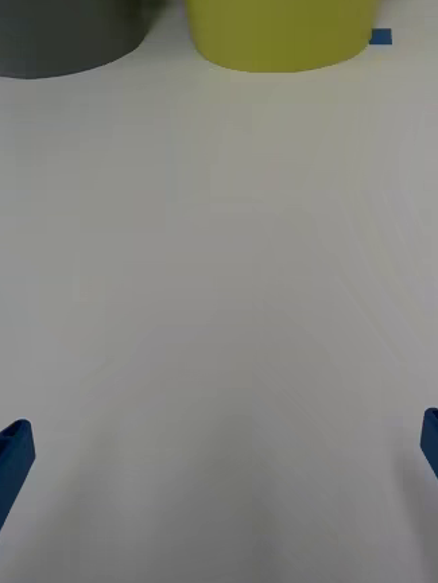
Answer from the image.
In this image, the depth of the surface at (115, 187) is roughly 12.5 inches.
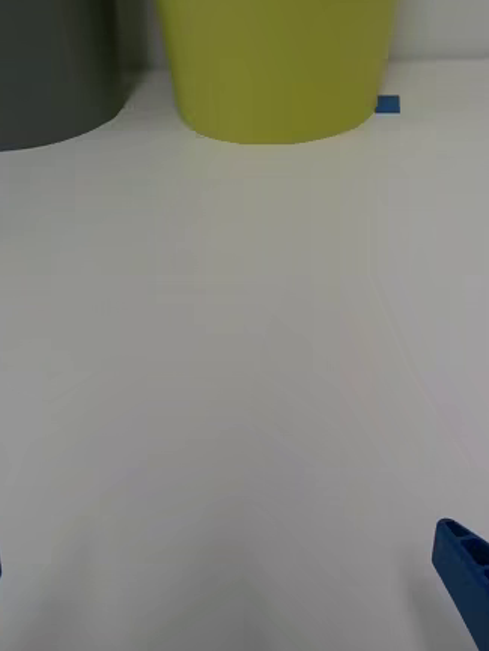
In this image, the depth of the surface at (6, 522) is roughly 7.8 inches.
